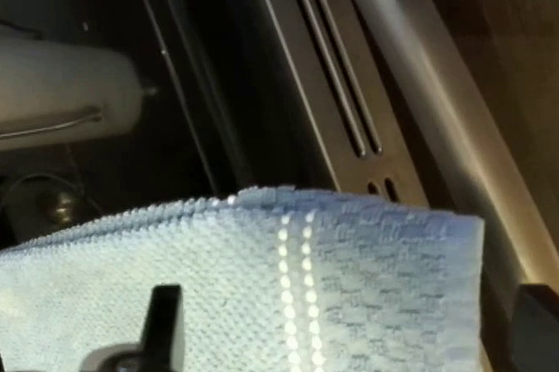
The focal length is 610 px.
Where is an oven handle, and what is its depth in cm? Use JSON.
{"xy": [474, 144], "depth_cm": 24.1}
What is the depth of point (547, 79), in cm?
101.2
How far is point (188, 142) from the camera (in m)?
0.26
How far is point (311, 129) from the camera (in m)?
0.27
